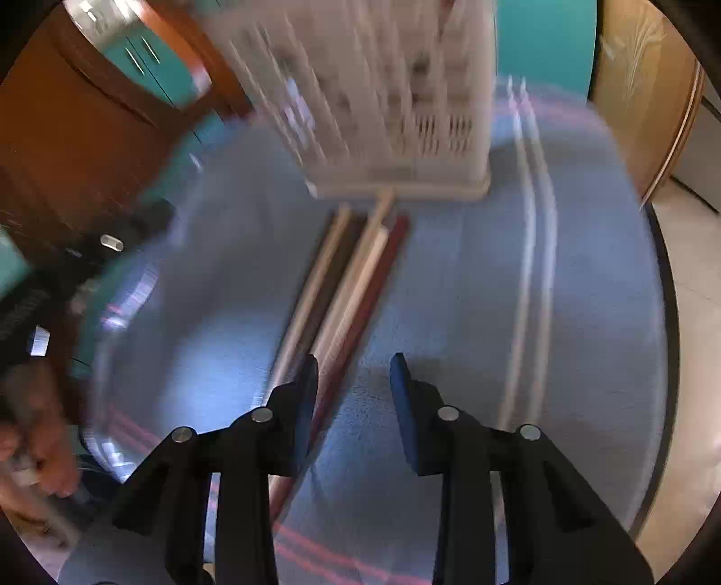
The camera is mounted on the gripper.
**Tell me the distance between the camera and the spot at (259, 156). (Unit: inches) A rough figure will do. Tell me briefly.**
Maybe 9 in.

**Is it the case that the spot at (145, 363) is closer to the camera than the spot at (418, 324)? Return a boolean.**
False

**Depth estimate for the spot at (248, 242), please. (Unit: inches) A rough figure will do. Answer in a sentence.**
That's 8 in.

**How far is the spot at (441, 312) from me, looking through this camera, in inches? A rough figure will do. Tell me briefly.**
5 in from the camera.

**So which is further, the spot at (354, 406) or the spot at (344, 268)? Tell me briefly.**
Probably the spot at (344, 268).

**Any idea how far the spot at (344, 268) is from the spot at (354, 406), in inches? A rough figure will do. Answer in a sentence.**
My estimate is 3 in.

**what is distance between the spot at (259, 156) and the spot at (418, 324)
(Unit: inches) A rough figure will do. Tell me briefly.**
Roughly 9 in.

